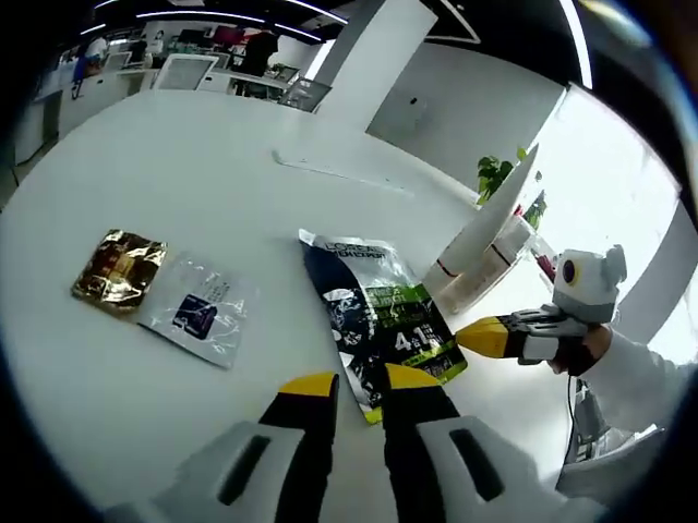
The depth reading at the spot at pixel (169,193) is 15.6cm.
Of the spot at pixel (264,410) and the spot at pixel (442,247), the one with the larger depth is the spot at pixel (442,247).
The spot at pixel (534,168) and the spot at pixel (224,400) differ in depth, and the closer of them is the spot at pixel (224,400).
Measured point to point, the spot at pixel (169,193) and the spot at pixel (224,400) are 18.4cm apart.
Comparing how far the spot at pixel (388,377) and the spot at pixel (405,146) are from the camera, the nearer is the spot at pixel (388,377).
